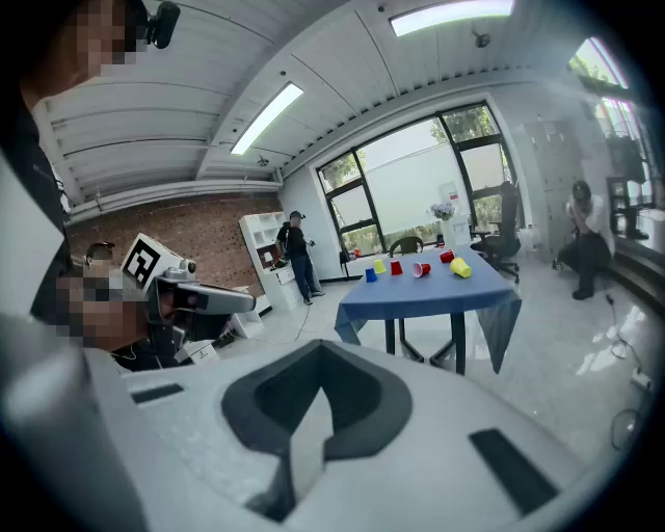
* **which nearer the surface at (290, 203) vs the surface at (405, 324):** surface at (405, 324)
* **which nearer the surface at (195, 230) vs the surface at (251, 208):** surface at (195, 230)
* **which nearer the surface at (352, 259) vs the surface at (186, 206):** surface at (186, 206)
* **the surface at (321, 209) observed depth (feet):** 10.5
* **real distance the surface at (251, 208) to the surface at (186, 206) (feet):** 4.3
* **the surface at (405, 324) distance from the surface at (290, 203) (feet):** 11.1
